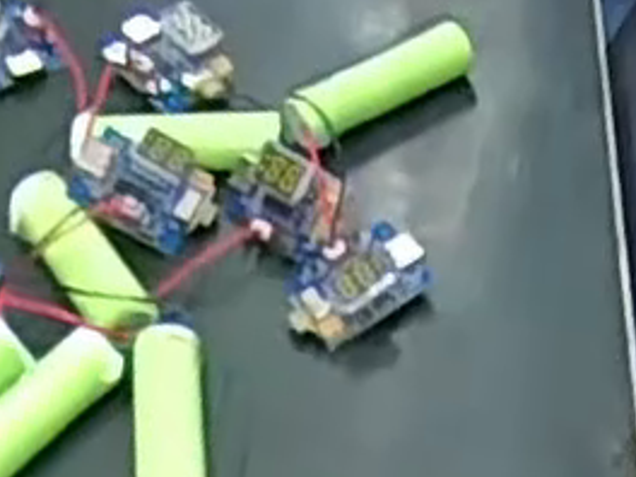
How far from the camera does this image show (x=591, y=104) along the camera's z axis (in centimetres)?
40.4

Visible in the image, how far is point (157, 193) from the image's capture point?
1.260 ft

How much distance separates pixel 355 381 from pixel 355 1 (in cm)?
12.1

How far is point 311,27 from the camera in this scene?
43.4 centimetres

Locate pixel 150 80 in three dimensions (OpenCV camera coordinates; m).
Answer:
(-0.042, -0.040, 0.420)

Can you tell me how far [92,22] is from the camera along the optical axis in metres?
0.432

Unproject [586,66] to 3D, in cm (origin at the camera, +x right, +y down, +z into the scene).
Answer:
(6.9, -4.4, 41.0)

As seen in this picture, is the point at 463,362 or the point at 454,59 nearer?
the point at 463,362

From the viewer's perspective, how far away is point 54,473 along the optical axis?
0.349m

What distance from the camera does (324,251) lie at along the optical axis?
14.73 inches

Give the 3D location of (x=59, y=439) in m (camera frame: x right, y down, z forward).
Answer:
(-0.053, 0.042, 0.352)

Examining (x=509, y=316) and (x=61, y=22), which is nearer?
(x=509, y=316)

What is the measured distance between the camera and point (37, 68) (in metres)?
0.428

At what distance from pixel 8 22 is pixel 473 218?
0.134 m

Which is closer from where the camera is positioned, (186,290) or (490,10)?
(186,290)

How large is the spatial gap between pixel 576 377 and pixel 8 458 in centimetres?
12.1

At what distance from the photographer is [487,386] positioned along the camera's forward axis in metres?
0.361

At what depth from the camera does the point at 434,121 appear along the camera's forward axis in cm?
41.2

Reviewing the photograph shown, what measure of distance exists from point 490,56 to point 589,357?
0.311 feet

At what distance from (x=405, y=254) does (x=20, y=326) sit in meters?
0.085
